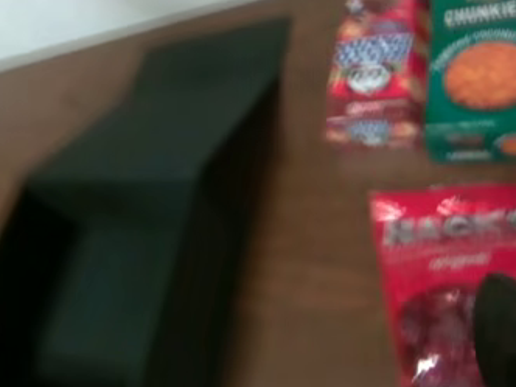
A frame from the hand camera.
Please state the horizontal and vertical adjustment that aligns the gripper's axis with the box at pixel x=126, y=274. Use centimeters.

The gripper should go 8.3 centimeters to the left and 21.7 centimeters down.

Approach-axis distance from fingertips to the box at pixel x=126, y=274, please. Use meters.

The box at pixel x=126, y=274: 0.267 meters.

